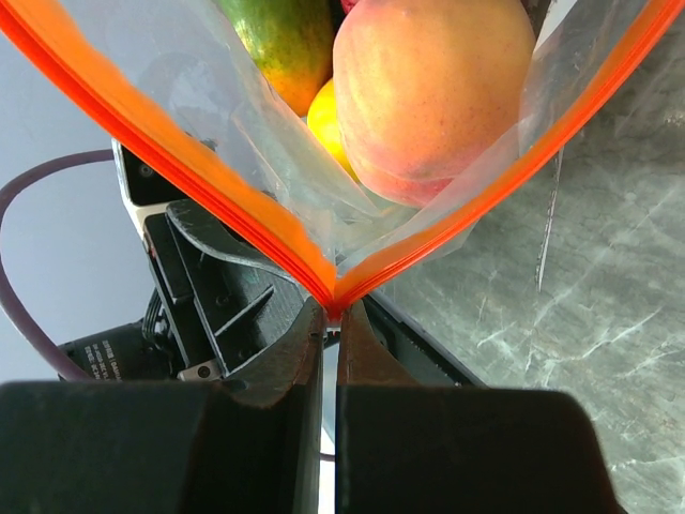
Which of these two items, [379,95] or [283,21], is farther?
[283,21]

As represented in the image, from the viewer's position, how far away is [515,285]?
23.9 cm

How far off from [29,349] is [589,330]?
72.0cm

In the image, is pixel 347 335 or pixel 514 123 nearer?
pixel 347 335

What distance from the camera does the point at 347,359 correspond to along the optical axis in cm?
8.9

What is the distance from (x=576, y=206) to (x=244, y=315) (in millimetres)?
159

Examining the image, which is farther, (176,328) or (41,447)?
(176,328)

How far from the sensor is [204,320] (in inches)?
8.27

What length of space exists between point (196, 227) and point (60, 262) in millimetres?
501

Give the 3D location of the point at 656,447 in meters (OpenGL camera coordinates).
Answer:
(0.143, -0.090, -0.194)

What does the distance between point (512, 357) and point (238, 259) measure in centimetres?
18.3

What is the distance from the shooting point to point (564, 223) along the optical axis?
195 mm

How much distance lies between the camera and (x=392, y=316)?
41.5 cm

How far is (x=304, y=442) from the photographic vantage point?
0.063 metres

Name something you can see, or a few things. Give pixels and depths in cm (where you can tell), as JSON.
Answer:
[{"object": "zipper", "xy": [193, 180]}, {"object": "mango", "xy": [284, 38], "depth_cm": 23.5}]

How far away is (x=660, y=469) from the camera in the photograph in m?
0.197

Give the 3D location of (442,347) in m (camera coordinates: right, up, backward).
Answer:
(0.077, -0.078, -0.354)

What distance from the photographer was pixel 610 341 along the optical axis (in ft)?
0.640
